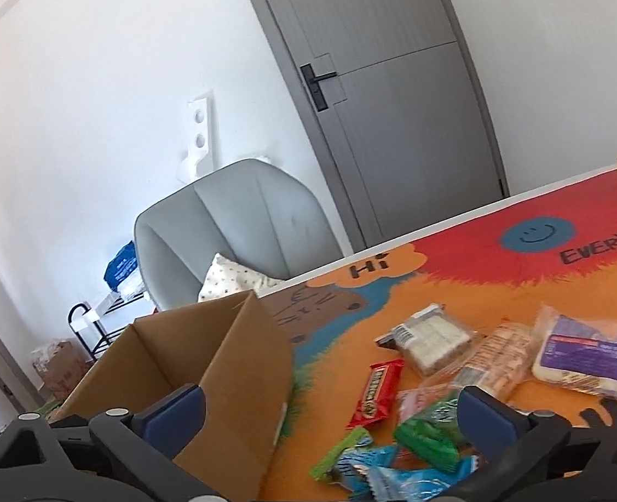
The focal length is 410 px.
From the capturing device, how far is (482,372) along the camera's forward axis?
24.9 centimetres

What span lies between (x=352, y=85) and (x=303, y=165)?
1.482ft

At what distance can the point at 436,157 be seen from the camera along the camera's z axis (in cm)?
189.0

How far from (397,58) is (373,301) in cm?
163.5

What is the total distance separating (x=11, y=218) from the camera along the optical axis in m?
2.024

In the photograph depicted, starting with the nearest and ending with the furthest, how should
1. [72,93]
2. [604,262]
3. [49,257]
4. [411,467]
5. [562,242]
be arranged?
1. [411,467]
2. [604,262]
3. [562,242]
4. [72,93]
5. [49,257]

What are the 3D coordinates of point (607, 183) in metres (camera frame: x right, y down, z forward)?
(0.427, -0.109, 0.468)

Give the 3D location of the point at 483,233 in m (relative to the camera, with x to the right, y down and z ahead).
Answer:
(0.221, -0.025, 0.487)

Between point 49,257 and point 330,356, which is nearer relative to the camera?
point 330,356

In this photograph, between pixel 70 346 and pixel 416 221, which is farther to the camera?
pixel 70 346

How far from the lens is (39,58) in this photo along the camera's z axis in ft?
5.547

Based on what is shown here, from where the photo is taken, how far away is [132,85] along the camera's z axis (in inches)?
70.06

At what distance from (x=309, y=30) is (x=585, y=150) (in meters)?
1.275

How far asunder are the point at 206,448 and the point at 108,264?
2016mm

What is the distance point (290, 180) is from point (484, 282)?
0.673 meters

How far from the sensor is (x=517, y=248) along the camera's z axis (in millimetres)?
421

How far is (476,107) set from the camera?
179.4cm

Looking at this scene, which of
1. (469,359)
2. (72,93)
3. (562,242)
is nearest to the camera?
(469,359)

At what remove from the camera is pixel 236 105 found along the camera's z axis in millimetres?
1824

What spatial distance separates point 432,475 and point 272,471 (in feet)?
0.441

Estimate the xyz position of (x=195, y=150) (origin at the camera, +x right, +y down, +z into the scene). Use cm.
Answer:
(-52.9, -47.5, 182.6)

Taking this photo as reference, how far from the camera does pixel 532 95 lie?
4.208 feet

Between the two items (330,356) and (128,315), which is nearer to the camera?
(330,356)
